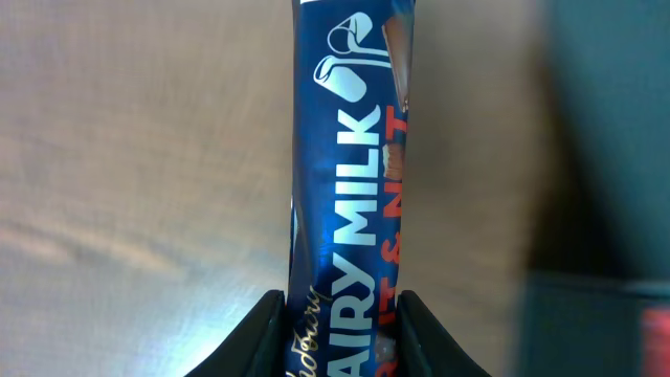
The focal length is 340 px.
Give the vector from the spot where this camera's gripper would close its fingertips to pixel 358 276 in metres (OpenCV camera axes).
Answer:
(0.006, -0.015, -0.021)

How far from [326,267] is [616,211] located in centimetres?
20.0

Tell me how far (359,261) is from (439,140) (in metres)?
0.138

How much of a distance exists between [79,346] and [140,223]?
6.7 centimetres

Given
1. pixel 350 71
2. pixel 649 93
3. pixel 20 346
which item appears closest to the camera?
pixel 350 71

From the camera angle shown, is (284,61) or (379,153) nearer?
(379,153)

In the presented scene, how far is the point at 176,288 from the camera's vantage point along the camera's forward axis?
0.176 m

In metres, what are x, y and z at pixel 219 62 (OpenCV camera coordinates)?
(-0.069, -0.074, 0.197)

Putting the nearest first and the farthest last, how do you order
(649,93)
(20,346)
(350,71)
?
(350,71), (20,346), (649,93)

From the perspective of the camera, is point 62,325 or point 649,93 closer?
point 62,325

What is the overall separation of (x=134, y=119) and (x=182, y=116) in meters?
0.027

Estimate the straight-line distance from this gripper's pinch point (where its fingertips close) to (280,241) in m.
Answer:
0.092

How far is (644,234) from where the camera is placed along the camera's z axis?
191mm

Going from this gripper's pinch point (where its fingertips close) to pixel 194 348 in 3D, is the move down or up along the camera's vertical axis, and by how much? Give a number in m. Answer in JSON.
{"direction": "down", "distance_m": 0.047}

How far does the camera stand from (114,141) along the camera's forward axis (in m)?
0.187

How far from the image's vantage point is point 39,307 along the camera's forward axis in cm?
17.3

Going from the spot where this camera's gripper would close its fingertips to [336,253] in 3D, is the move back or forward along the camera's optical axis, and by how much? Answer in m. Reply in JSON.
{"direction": "back", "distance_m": 0.021}

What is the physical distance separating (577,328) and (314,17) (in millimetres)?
205

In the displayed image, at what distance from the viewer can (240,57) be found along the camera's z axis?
19.8 centimetres

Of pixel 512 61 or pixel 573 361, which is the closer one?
pixel 573 361

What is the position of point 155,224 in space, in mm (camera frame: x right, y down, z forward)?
(-98, 19, 181)

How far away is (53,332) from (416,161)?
20.9 centimetres

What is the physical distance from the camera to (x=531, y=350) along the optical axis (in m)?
0.178

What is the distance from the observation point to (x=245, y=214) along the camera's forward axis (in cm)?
18.4

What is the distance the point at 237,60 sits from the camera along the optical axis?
0.197m

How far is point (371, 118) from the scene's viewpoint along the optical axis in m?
0.075

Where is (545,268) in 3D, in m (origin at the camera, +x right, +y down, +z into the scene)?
(0.115, 0.044, 0.186)
